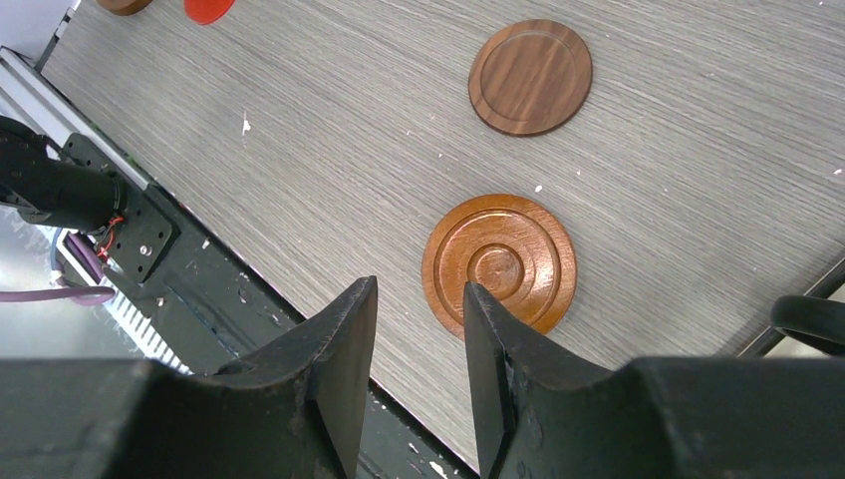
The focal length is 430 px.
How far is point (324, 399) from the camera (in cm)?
7.4
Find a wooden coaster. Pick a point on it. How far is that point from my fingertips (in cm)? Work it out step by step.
Where the fingertips would meet: at (415, 290), depth ~ 14.9 cm
Wooden coaster: at (532, 65), depth ~ 31.7 cm
Forward = object depth - fingertip depth = 31.7 - 14.9 = 16.8 cm
Right of the fingertips ~ 8.3 cm
Down from the fingertips ~ -14.7 cm
Total distance = sqrt(forward**2 + right**2 + down**2) = sqrt(16.8**2 + 8.3**2 + (-14.7)**2) = 23.8 cm
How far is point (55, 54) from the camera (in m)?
0.52
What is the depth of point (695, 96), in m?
0.28
